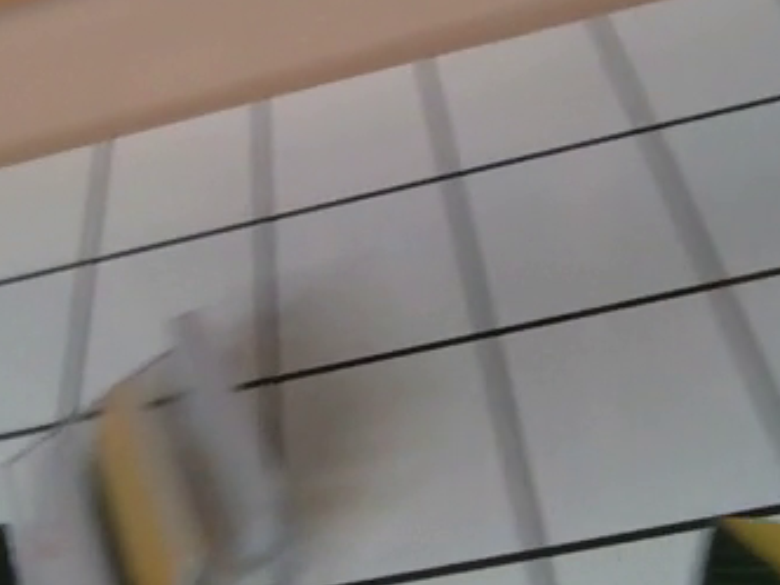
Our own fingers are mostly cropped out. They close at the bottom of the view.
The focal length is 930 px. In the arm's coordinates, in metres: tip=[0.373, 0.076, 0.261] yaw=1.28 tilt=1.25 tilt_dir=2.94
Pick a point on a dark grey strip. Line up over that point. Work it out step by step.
Dark grey strip: at (771, 409)
Going straight down, the gripper lands: below the image
Gap right in the image ≈ 0.104 m
Gap up in the image ≈ 0.159 m
Image right, in the arm's axes = (cos(yaw), sin(yaw)) = (cos(1.28), sin(1.28)) = (0.287, 0.958)
Image up, in the arm's axes = (-sin(yaw), cos(yaw)) = (-0.958, 0.287)
Move = gap right * image right + gap up * image up = 0.104 * (0.287, 0.958) + 0.159 * (-0.958, 0.287) = (-0.122, 0.145) m
Goal = tip + move = (0.373, 0.076) + (-0.122, 0.145) = (0.251, 0.221) m
Distance to move = sqrt((-0.122)^2 + 0.145^2) = 0.189 m
Already lined up (within 0.02 m)? 0.189 >= 0.02, so no
